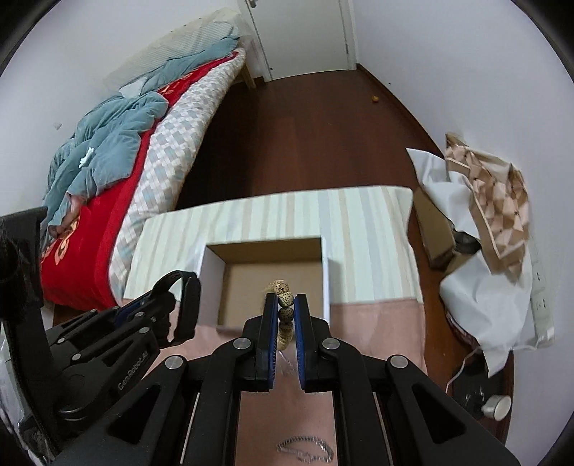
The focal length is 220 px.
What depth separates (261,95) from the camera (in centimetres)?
163.7

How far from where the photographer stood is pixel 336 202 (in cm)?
39.0

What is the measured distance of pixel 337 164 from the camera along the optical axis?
1.045 meters

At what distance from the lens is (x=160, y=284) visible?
0.173 m

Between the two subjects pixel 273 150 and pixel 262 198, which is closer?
pixel 262 198

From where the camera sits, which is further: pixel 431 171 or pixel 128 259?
pixel 431 171

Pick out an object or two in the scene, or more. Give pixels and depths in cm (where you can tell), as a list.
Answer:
- pink suede-like mat [376, 333]: 27.6 cm
- patterned paper bag [495, 200]
- tan wooden bead bracelet [285, 308]
- silver chain bracelet [305, 446]

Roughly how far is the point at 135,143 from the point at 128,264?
17.51 inches

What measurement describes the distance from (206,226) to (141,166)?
1.297ft

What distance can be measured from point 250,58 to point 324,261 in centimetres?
222.2

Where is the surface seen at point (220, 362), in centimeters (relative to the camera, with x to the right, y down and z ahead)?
(-2.2, 4.0, 6.4)

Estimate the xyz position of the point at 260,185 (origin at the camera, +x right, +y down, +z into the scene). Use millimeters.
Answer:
(-127, -292, 1084)

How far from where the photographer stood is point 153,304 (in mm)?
156

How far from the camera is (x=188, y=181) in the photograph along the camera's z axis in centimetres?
124.0

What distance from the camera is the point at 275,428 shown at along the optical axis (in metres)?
0.236

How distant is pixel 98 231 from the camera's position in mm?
443

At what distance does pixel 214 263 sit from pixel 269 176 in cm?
84.4

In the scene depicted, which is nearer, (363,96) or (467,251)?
(467,251)
